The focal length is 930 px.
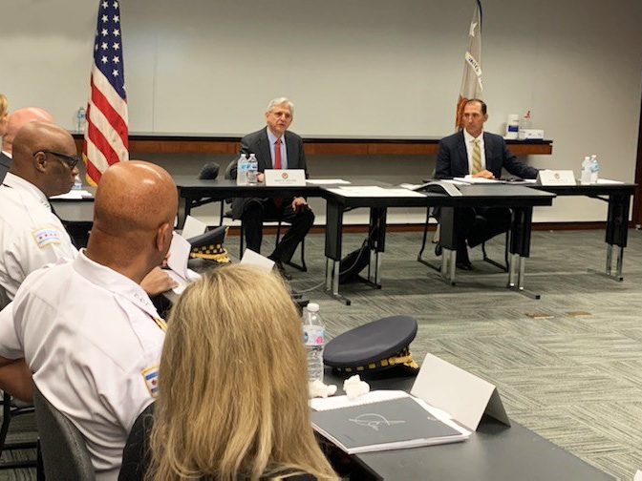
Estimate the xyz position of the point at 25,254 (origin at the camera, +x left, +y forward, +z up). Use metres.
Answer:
(0.94, 2.96, -0.04)

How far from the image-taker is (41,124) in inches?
126

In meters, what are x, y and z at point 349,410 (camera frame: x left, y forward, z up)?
(-0.07, 2.21, -0.41)

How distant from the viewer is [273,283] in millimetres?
1452

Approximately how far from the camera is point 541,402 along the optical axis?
437 centimetres

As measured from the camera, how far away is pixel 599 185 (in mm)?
7127

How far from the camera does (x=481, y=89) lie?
30.5ft

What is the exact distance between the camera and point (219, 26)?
8.82 metres

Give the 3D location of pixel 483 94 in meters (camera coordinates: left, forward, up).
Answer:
(-1.73, 9.88, 1.55)

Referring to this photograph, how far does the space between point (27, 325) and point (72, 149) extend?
1.37 m

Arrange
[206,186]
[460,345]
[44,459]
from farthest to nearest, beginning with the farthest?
[206,186] → [460,345] → [44,459]

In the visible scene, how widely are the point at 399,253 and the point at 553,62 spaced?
10.7ft

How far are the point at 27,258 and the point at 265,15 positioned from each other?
21.0 ft

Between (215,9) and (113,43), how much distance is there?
132 cm

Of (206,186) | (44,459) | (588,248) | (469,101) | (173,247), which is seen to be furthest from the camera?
(588,248)

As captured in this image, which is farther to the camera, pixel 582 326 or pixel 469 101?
pixel 469 101

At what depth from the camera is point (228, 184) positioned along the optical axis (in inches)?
253

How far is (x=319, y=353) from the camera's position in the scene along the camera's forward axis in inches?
102

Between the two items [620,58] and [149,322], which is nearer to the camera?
[149,322]

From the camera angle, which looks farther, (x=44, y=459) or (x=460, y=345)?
(x=460, y=345)

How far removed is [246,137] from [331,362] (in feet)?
15.9

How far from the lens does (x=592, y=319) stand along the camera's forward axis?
604 cm

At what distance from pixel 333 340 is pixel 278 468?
1351mm
